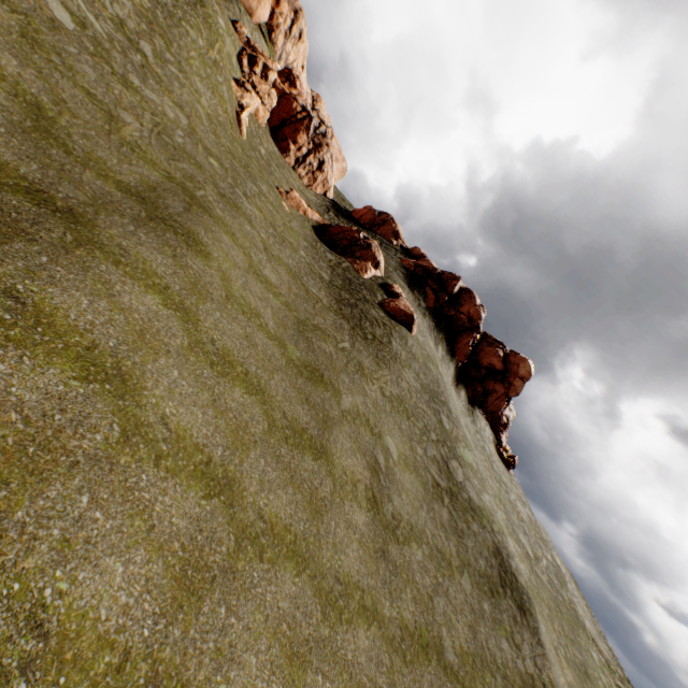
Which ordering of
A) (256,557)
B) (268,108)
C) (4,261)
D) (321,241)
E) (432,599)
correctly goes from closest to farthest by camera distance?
(4,261)
(256,557)
(432,599)
(321,241)
(268,108)

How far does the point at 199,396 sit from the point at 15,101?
8.77 metres

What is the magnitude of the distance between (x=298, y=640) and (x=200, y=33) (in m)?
30.1

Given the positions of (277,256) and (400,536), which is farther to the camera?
(277,256)

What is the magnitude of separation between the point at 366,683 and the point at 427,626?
152 inches

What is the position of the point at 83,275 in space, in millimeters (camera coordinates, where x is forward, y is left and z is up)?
(6465, 4899, 1283)

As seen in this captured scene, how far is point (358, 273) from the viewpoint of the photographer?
2527 centimetres

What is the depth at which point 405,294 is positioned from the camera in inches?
1123

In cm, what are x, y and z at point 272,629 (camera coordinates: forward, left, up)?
(650, 135, -539)

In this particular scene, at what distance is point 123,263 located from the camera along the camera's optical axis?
7.56 metres

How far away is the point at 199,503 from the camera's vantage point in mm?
6332

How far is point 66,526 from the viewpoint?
4266 millimetres

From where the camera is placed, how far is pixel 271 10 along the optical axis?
49.7 meters

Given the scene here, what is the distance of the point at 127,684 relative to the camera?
167 inches

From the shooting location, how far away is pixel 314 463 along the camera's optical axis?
10375 millimetres

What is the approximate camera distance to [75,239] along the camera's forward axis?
7.03m

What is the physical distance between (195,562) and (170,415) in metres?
2.58

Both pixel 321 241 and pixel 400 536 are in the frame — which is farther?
pixel 321 241

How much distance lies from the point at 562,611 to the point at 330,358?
25226mm

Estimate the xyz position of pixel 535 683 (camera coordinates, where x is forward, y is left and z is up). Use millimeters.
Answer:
(13383, -7465, -13195)

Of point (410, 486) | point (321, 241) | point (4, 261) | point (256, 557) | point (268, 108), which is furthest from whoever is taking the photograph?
point (268, 108)

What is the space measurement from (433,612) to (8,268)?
14569mm

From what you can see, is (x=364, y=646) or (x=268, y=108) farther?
(x=268, y=108)
